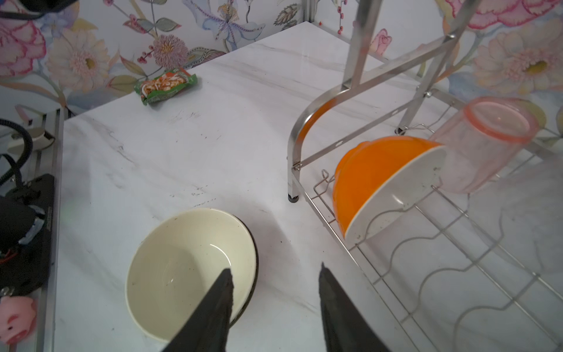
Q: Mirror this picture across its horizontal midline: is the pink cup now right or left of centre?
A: Right.
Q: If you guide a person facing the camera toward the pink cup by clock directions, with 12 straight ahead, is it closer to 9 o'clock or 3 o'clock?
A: 9 o'clock.
